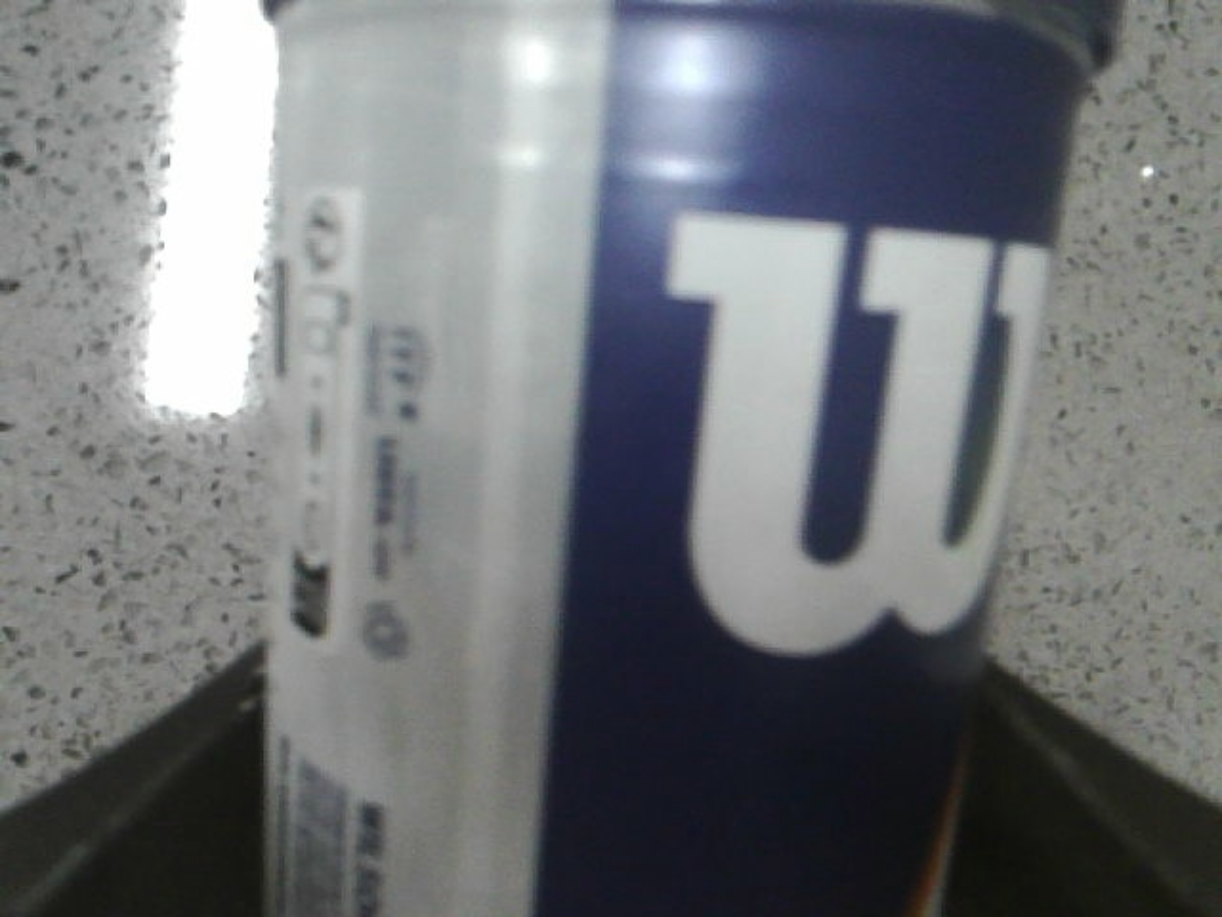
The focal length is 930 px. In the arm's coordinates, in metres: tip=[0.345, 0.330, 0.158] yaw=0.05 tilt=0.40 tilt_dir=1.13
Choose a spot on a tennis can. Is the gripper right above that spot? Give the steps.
Tennis can: pixel (652, 476)
Where the gripper would land: (623, 692)
Error right in the image ≈ -0.008 m (as if seen from straight overhead; perspective puts the point's pixel right of the landing spot)
Error up in the image ≈ 0.029 m
Image right, in the arm's axes = (cos(yaw), sin(yaw)) = (cos(0.05), sin(0.05)) = (0.999, 0.050)
Image up, in the arm's axes = (-sin(yaw), cos(yaw)) = (-0.050, 0.999)
Move = error right × image right + error up × image up = -0.008 × (0.999, 0.050) + 0.029 × (-0.050, 0.999) = (-0.009, 0.029) m
New position = tip + move = (0.345, 0.330) + (-0.009, 0.029) = (0.336, 0.359) m
Length of the move = √((-0.009)² + 0.029²) = 0.030 m
Lined up (within 0.02 m)? 0.030 ≥ 0.02, so no
